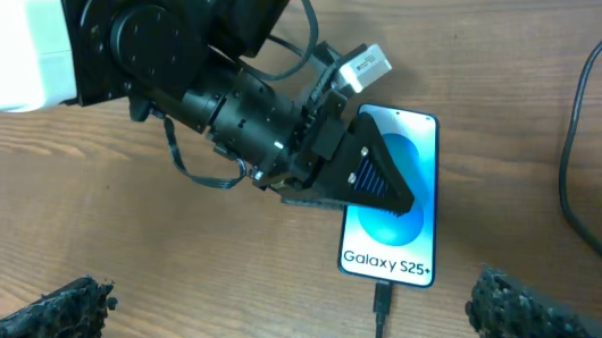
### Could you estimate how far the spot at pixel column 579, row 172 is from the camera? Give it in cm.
Its depth is about 29.8 centimeters.

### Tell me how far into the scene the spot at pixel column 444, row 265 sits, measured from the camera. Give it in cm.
Looks like 29.1 centimeters.

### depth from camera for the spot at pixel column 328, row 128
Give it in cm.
Approximately 22.9 centimeters.

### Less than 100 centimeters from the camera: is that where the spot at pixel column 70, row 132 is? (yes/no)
yes

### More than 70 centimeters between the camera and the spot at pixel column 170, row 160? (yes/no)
no

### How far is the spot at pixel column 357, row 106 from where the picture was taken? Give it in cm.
37.8 centimeters.

